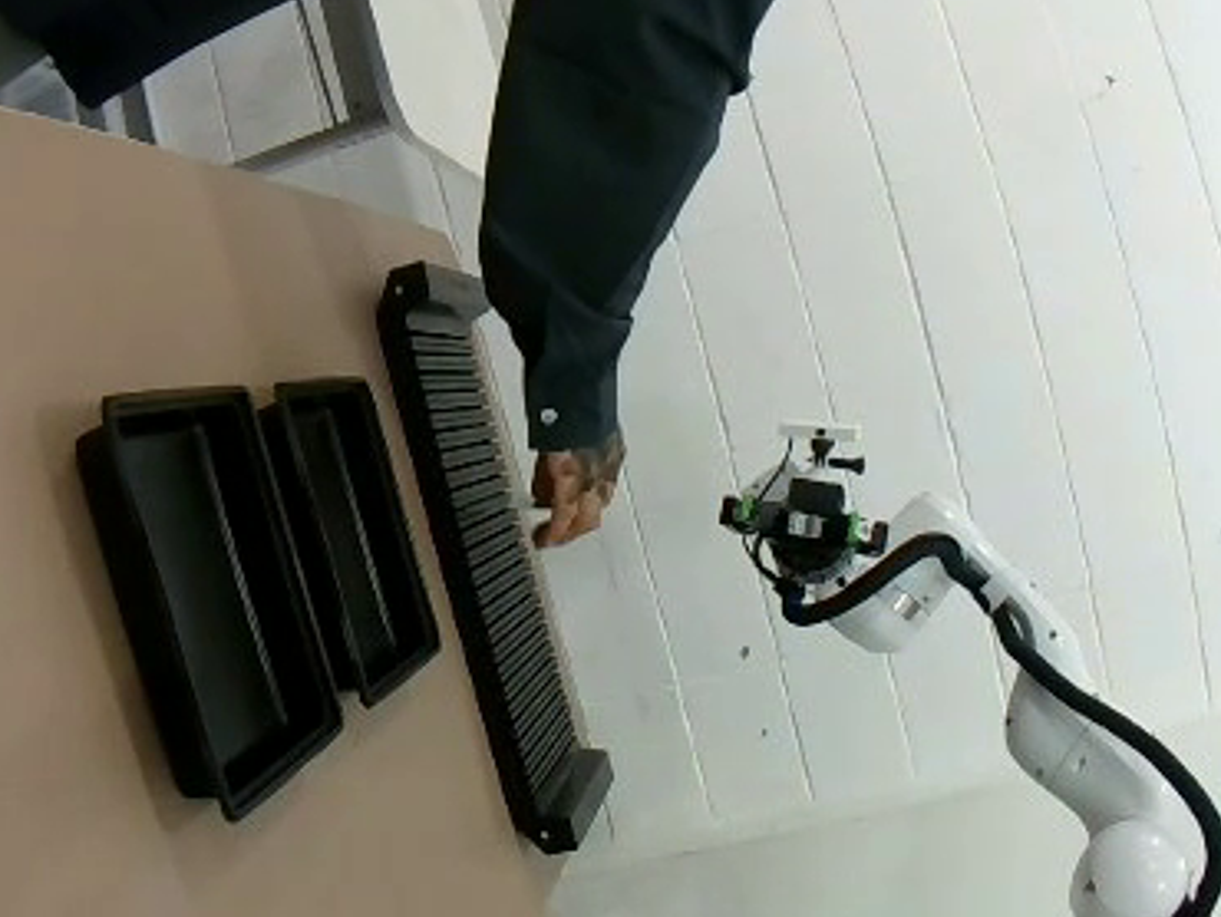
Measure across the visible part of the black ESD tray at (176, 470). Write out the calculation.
Actual size ≈ 18.9 cm
Opposite edges: (153, 395), (269, 794)
Size in the image = √((269 − 153)² + (794 − 395)²) = 416 px
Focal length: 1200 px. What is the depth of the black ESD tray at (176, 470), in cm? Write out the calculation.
Distance = focal length × actual size ÷ size in the image = 1200 × 18.9 ÷ 416 = 54.5 cm
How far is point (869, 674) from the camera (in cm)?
205.6
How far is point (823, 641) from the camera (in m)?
2.058
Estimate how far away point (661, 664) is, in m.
2.118
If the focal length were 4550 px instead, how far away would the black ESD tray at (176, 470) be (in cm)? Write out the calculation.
Distance = focal length × actual size ÷ size in the image = 4550 × 18.9 ÷ 416 = 206.7 cm
